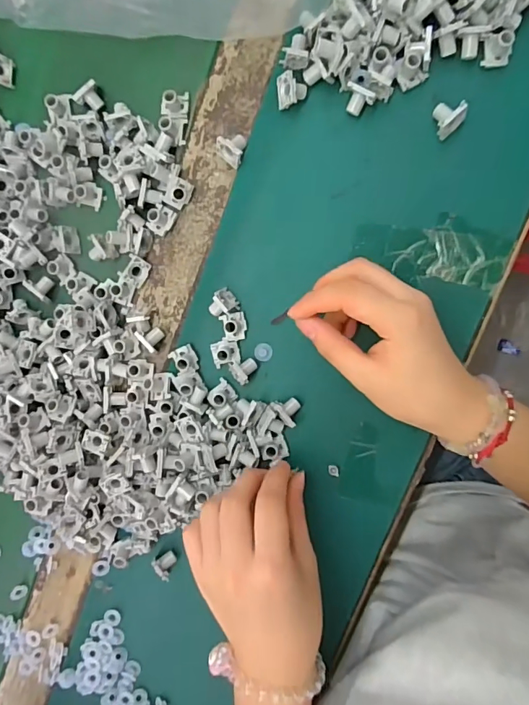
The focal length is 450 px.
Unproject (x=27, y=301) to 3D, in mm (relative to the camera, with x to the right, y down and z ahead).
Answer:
(-193, -42, 370)

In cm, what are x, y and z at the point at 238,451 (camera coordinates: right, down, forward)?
(-2.0, 7.4, 33.9)

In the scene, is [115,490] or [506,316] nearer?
[115,490]

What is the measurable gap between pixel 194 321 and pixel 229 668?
236 mm

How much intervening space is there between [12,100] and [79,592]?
0.41 m

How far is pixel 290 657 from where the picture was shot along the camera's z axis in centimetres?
27.5

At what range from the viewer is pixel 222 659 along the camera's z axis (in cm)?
29.5

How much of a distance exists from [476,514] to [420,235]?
28.7cm

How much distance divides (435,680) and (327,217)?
29.4 centimetres

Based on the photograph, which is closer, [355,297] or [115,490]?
[355,297]

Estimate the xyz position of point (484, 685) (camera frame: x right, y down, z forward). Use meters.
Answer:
(0.109, 0.166, 0.225)

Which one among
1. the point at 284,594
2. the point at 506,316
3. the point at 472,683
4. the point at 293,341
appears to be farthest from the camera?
the point at 506,316

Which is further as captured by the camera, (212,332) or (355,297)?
(212,332)

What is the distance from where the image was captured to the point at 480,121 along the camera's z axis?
0.31 metres

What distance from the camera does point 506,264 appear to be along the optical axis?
1.035ft

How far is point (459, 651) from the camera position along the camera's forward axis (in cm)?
24.5

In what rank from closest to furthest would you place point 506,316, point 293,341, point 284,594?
point 284,594 → point 293,341 → point 506,316

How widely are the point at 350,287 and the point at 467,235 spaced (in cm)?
11.4

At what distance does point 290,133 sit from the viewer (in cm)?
32.4

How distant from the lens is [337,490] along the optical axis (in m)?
0.35

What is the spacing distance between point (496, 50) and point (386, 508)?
0.33 metres

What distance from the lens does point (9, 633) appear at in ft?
1.29

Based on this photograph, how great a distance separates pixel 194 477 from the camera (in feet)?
1.10
